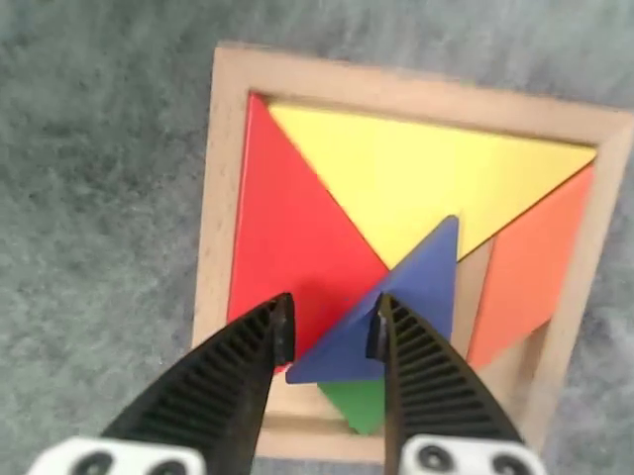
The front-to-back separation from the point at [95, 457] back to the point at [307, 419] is 8 centimetres.
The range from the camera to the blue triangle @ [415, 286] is 14 centimetres.
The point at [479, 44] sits 13 centimetres from the camera.
